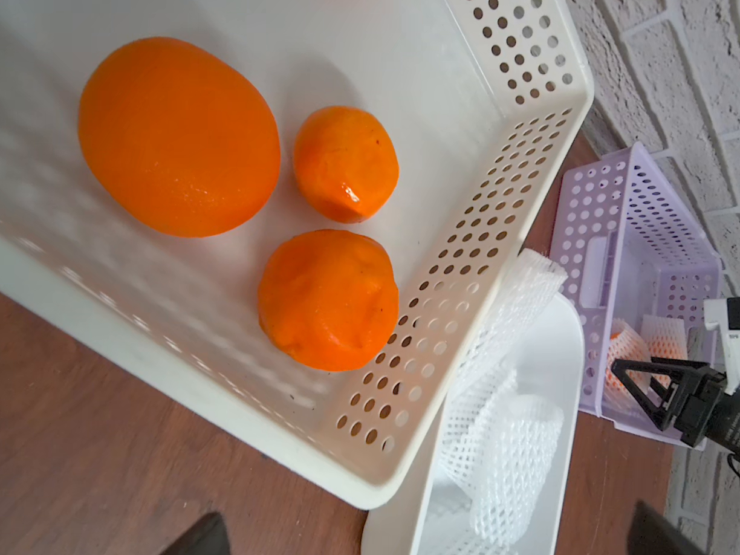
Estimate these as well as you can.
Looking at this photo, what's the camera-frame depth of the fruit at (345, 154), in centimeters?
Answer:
22.1cm
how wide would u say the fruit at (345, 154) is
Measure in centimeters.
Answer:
5.8cm
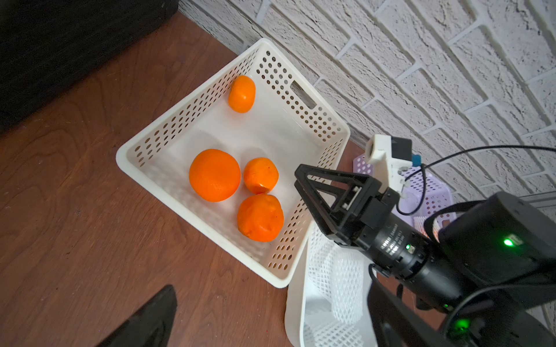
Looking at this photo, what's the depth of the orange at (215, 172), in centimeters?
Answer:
28.3cm
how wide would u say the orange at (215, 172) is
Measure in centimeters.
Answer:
7.3cm
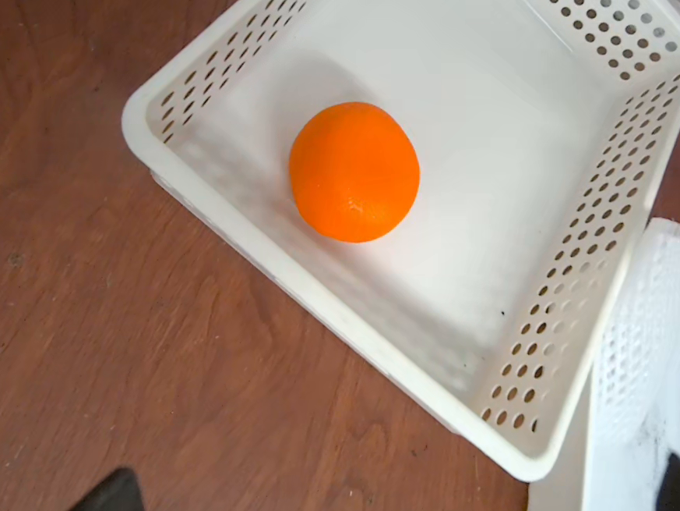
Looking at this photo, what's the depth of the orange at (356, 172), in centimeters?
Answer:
29.0cm
